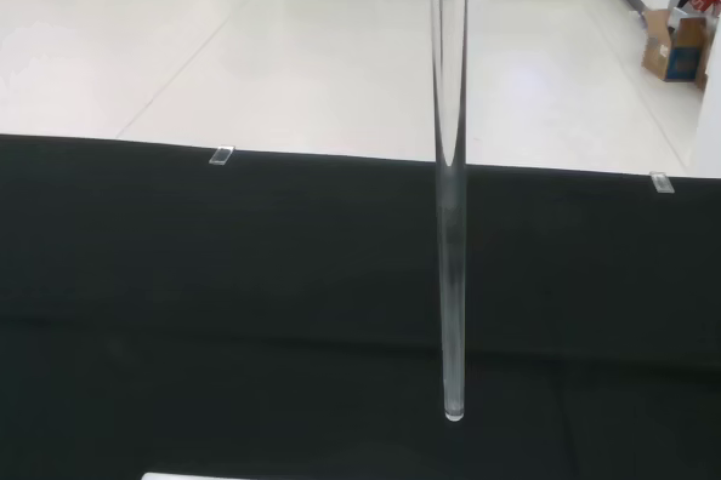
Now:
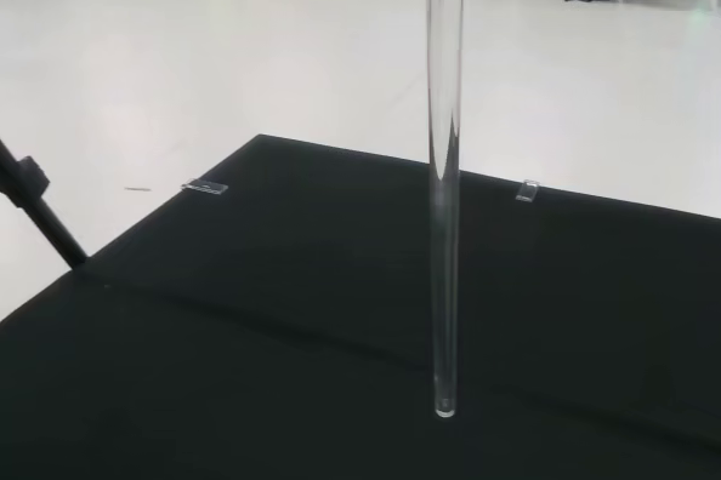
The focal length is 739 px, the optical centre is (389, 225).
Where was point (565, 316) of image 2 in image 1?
[241, 261]
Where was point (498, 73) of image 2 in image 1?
[262, 61]
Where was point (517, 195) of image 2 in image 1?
[213, 160]
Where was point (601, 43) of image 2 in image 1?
[360, 25]
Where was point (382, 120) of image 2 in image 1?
[143, 117]
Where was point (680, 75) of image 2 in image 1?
[432, 51]
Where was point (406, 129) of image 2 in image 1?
[168, 124]
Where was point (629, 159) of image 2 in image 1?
[389, 131]
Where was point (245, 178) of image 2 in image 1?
out of view
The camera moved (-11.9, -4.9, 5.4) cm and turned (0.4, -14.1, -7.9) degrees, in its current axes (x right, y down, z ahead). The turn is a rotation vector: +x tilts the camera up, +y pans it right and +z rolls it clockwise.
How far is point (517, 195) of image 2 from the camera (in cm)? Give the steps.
In image 1: (213, 160)
Lens distortion: small
Without the rotation = (213, 160) rotated by (-0.4, 14.1, 7.9) degrees = (407, 156)
Shift in x = 407 − 517 = -110 px
Pixels from centre = 407 − 389 = 18 px
Depth = (focal length × move right − pixels from centre × move ahead) ÷ shift = (739 × (-11.9) − 18 × 5.4) ÷ (-110) = (-8794.1 − 97.2) ÷ (-110) = -8891.3 ÷ (-110) = 80.8 cm
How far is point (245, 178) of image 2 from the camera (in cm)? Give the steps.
In image 1: out of view, so can't triangulate
Depth ≈ 83.4 cm
